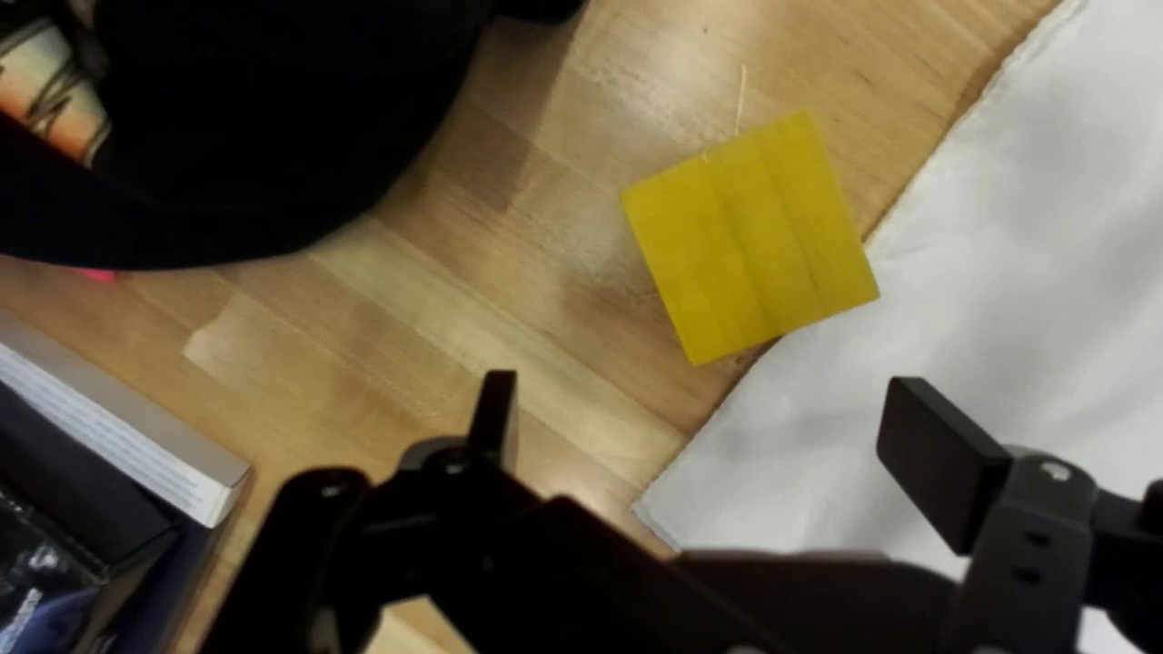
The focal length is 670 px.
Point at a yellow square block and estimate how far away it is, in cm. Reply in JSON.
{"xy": [750, 237], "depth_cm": 16.5}
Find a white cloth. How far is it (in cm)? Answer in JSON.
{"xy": [1018, 272], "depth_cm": 20.1}
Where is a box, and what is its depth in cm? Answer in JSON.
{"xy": [119, 428], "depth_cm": 24.8}
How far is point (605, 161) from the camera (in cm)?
21.7
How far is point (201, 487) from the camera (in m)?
0.247
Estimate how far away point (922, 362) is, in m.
0.212
